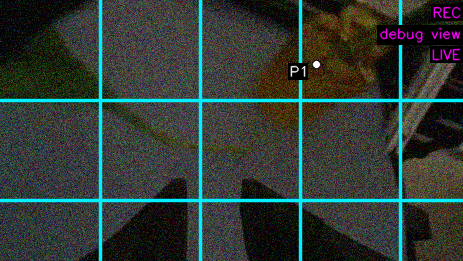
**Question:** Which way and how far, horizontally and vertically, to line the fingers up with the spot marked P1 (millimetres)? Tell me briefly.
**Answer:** Translate 86mm to the right and 19mm up.

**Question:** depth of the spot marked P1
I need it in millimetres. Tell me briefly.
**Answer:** Somewhere near 254mm.

